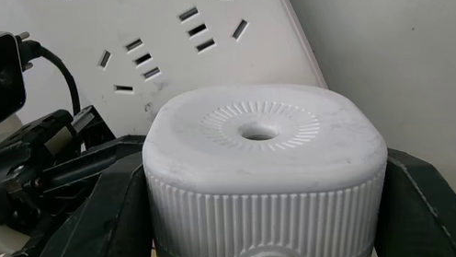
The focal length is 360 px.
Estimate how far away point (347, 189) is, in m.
0.069
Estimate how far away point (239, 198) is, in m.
0.068
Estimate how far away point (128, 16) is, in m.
0.141
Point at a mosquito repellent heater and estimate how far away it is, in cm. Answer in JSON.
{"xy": [263, 181], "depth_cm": 6.7}
